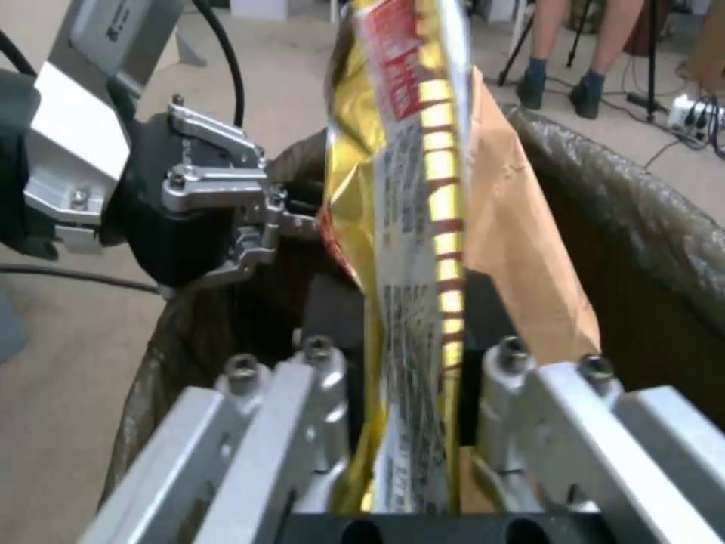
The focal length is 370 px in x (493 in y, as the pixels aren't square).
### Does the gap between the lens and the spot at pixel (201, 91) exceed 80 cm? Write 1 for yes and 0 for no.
1

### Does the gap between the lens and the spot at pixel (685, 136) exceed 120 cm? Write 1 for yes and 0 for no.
1

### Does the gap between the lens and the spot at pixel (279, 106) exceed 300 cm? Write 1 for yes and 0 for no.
0

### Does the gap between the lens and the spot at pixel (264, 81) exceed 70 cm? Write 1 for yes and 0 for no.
1

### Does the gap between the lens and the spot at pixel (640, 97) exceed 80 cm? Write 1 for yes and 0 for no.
1

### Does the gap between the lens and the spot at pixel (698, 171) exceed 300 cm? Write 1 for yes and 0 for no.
0

